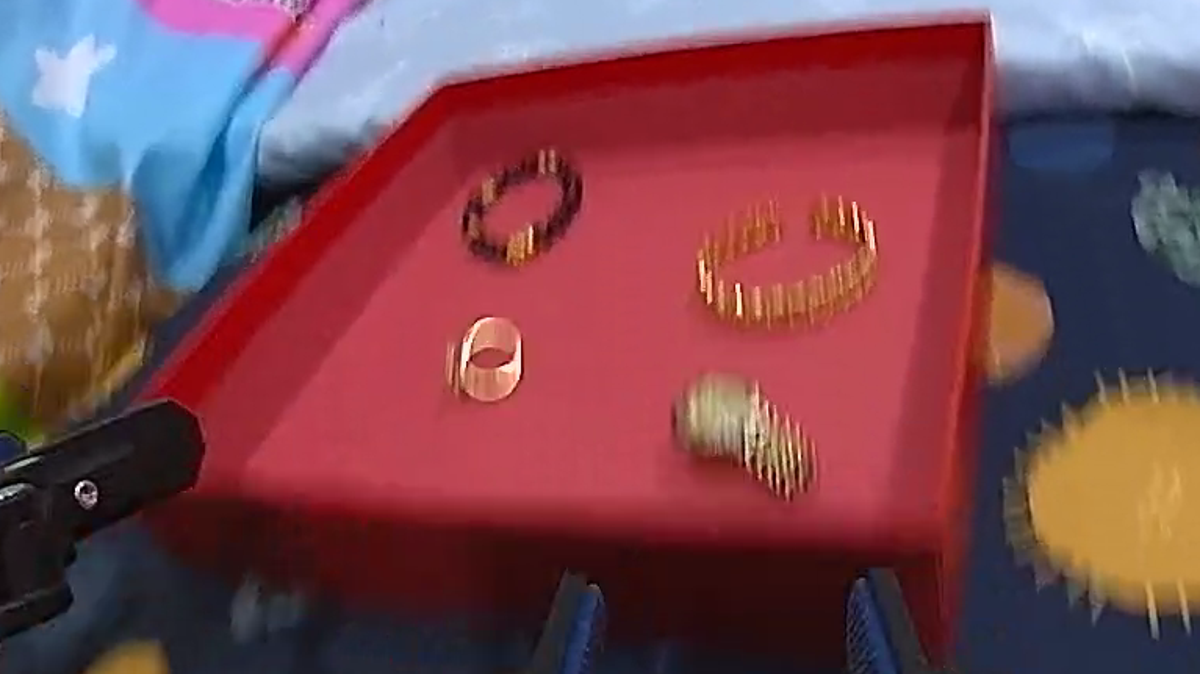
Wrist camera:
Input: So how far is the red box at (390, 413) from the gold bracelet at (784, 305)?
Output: 134mm
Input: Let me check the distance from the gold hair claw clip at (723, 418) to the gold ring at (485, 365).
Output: 104mm
